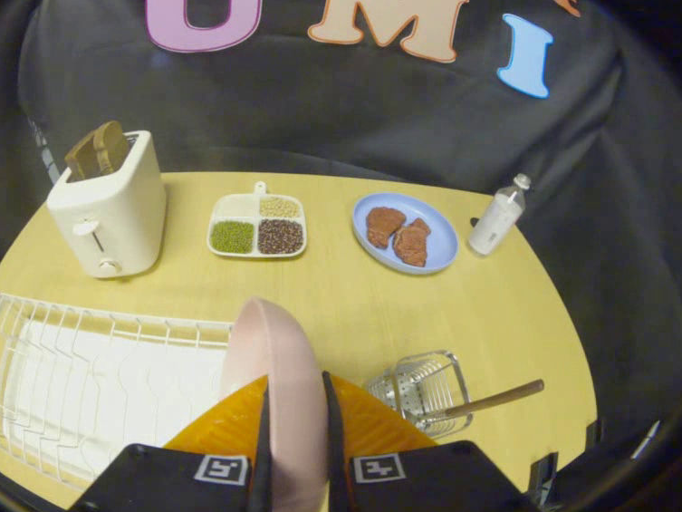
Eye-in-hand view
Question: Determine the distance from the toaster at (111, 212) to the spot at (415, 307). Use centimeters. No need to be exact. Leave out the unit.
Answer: 45

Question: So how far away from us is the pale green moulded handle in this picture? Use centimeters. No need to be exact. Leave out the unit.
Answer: no pale green moulded handle in this image

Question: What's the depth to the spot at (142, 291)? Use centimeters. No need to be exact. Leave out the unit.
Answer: 36

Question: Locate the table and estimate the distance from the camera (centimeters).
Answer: (513, 325), 44cm

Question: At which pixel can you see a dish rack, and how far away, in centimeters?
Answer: (78, 381), 23cm

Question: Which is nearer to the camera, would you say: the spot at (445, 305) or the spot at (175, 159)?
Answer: spot at (445, 305)

